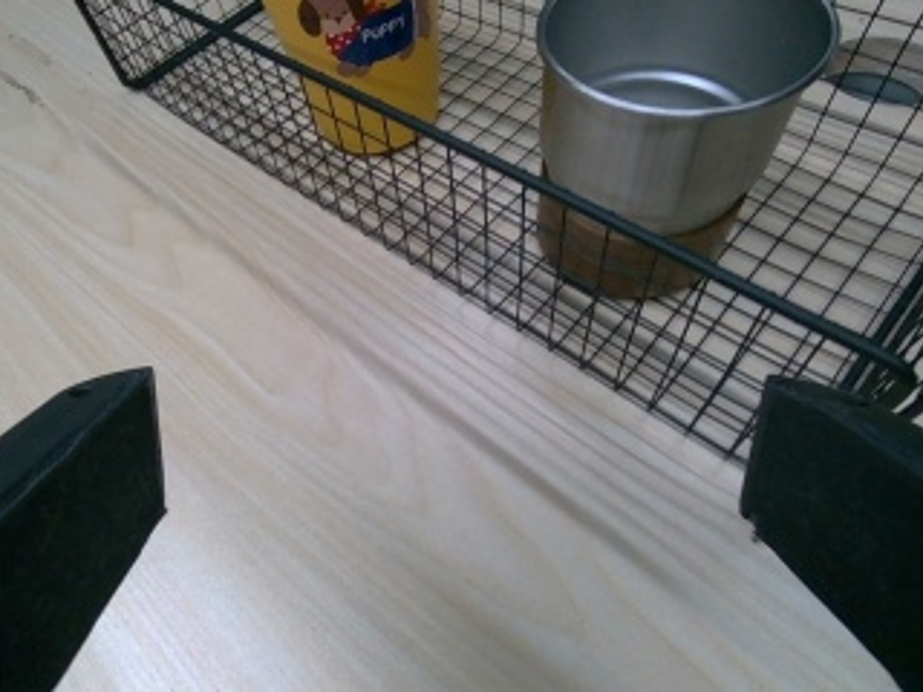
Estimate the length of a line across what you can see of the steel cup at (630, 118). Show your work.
Physical size ≈ 6.5 cm
Edges: (540, 118), (788, 118)
Size in pixels = 788 − 540 = 248 px
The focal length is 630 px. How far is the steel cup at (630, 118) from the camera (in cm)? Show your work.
Distance = focal length × physical size ÷ size in pixels = 630 × 6.5 ÷ 248 = 16.5 cm
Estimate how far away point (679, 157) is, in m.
0.166
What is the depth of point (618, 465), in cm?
19.7
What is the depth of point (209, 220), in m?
0.286
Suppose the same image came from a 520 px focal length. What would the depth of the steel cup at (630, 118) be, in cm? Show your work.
Distance = focal length × physical size ÷ size in pixels = 520 × 6.5 ÷ 248 = 13.6 cm
